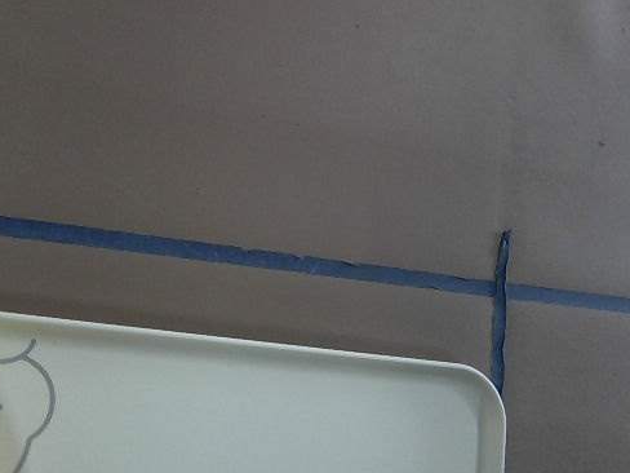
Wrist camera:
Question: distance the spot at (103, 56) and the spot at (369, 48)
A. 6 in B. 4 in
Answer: A.

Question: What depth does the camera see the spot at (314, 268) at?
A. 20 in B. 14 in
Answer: B.

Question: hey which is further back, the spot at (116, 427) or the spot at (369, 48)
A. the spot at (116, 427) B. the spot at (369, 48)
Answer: B.

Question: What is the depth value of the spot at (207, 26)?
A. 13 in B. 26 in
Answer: A.

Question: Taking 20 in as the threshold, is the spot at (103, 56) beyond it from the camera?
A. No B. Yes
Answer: A.

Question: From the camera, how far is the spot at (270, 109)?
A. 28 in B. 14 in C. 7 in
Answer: B.

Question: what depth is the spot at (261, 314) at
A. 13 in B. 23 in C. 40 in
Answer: A.

